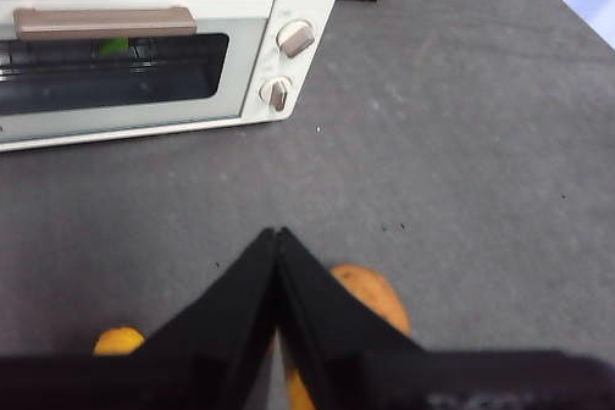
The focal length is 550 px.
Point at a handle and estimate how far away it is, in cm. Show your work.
Location: (37, 25)
Endpoints: (15, 25), (194, 23)
Span in the image = sqrt((194 - 15)^2 + (25 - 23)^2) = 179 px
Actual span: about 13.1 cm
Depth = focal length * actual span / span in the image = 550 * 13.1 / 179 = 40.3 cm
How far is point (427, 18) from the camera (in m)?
0.917
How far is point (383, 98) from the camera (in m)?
0.751
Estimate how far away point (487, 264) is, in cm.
60.5
